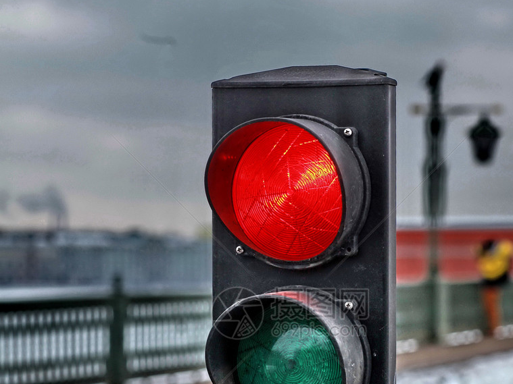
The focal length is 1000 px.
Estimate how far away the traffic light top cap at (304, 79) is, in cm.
163.1
